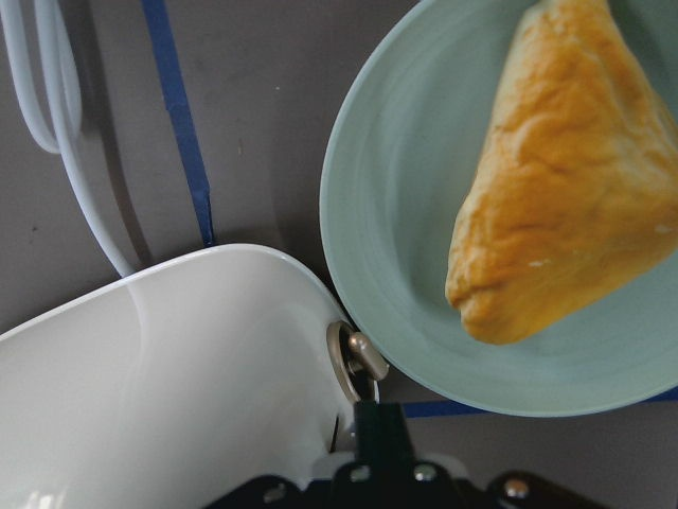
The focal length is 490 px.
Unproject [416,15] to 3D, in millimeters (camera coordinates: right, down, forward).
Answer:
(26, -85, 176)

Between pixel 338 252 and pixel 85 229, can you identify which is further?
pixel 85 229

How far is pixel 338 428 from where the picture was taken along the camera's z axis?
0.24 meters

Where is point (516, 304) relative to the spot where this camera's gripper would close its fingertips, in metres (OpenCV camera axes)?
(0.059, -0.038, 0.041)

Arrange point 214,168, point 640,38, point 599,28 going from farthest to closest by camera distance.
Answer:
point 214,168
point 640,38
point 599,28

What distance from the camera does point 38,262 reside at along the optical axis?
25.9 centimetres

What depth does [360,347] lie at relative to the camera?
0.702 feet

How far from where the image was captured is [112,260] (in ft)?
0.80

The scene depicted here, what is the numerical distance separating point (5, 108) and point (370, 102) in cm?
17.3

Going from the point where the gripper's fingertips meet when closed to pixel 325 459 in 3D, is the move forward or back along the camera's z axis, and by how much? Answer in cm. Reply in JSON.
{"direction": "forward", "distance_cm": 7.5}

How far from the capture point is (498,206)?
0.593 ft

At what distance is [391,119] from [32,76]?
0.15 metres

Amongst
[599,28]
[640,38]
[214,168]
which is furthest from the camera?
[214,168]

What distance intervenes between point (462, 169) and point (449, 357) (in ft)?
0.30

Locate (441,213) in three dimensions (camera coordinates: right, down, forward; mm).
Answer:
(44, -17, 224)

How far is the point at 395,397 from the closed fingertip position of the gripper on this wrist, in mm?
114

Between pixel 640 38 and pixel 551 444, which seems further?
pixel 551 444

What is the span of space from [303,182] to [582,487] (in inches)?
9.31

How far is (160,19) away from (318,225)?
0.11m

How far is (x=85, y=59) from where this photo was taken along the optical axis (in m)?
0.21

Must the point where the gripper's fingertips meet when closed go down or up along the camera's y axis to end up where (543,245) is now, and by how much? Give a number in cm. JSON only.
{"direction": "up", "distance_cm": 6.2}

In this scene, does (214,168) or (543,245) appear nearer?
(543,245)

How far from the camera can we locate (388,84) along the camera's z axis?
192 millimetres

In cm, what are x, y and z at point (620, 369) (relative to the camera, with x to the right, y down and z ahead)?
(13.0, 5.6, 23.1)

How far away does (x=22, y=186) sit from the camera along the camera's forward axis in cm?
24.3

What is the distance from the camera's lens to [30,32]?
205 mm

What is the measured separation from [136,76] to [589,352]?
24.6 cm
